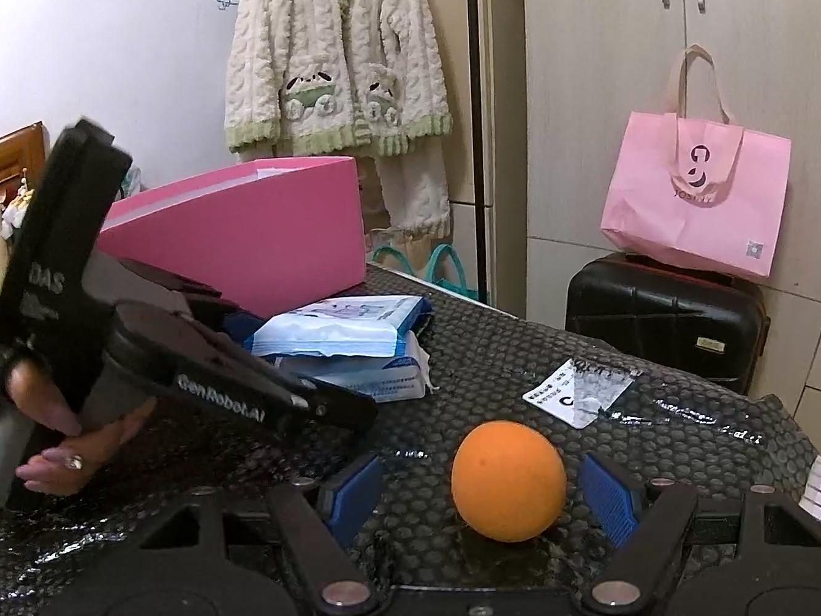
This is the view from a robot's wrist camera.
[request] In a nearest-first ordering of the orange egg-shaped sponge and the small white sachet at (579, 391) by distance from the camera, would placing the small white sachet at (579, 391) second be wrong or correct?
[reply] correct
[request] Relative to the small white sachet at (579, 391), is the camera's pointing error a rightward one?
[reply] no
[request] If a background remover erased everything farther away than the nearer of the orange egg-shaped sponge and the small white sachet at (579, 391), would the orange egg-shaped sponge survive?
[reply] yes
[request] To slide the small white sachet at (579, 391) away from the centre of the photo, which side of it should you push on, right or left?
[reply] left
